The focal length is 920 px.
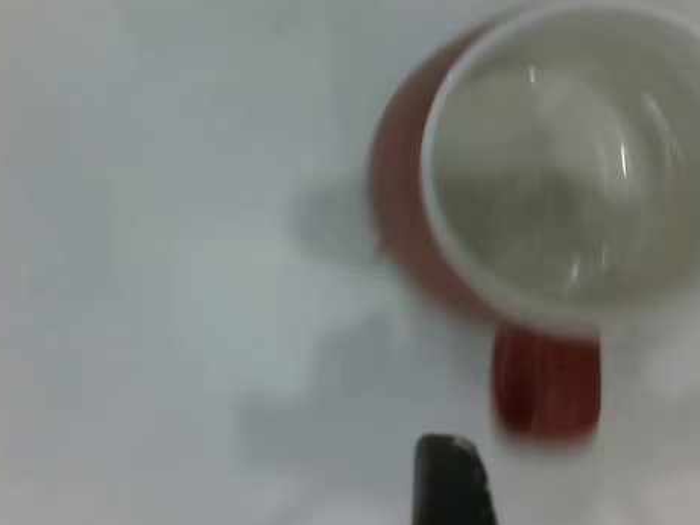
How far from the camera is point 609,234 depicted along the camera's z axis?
0.29 m

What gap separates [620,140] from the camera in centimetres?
28.5

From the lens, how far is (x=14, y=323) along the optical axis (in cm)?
29.1

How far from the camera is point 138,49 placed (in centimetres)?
28.8

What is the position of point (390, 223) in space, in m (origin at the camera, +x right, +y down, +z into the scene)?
(0.012, -0.011, 0.270)

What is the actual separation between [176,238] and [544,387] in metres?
0.12

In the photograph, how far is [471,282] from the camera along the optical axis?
20.2 cm

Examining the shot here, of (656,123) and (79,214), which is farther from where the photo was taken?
(79,214)

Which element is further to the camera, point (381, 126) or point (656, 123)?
point (381, 126)

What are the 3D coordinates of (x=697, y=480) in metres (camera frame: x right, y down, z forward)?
(0.110, 0.069, 0.305)

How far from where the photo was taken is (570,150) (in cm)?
28.7

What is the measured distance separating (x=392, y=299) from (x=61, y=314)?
10.6cm

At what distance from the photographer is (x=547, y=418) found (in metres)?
0.25

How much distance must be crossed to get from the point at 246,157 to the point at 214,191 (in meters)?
0.01

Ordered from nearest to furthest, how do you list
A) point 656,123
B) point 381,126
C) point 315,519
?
1. point 656,123
2. point 381,126
3. point 315,519

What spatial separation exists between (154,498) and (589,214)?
165mm

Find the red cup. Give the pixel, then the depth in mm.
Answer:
[582,164], 288 mm

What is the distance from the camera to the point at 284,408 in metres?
0.30
